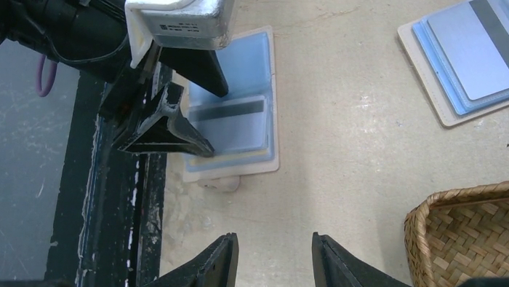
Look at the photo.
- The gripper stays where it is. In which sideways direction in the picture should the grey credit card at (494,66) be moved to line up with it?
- Left
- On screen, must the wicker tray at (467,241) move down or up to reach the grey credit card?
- Up
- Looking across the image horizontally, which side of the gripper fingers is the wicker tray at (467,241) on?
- Right
